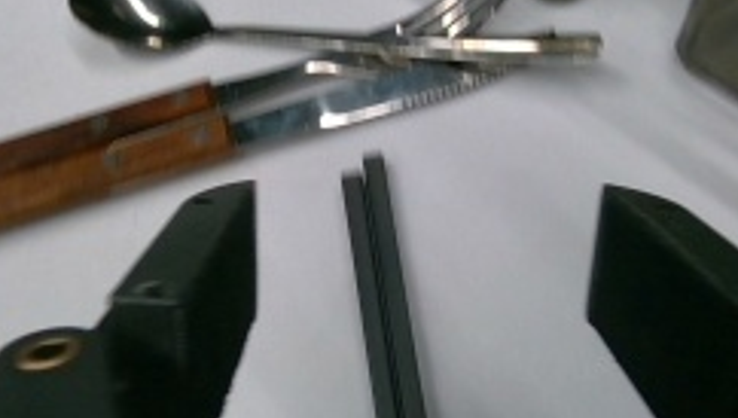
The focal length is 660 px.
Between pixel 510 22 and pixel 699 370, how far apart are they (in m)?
0.164

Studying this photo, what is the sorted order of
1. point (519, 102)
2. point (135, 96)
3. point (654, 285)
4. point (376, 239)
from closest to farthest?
point (654, 285), point (376, 239), point (519, 102), point (135, 96)

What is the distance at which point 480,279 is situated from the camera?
0.173 m

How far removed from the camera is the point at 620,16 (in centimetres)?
21.6

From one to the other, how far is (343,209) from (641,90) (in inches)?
3.81

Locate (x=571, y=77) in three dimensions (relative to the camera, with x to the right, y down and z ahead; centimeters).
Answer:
(6.3, -4.1, 20.5)

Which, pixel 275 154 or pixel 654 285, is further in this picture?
pixel 275 154

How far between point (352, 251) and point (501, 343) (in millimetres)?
46

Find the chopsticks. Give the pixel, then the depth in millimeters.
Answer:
[394,349], 163 millimeters

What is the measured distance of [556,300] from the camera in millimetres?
168

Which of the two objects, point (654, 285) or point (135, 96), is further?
point (135, 96)

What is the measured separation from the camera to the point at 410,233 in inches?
7.20

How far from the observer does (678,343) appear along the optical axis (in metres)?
0.081

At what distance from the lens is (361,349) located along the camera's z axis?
0.549 ft

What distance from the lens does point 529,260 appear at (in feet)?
0.571

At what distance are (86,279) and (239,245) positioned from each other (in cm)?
11.7

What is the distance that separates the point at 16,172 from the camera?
0.656ft

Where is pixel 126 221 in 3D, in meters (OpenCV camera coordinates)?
(-0.073, 0.004, 0.197)
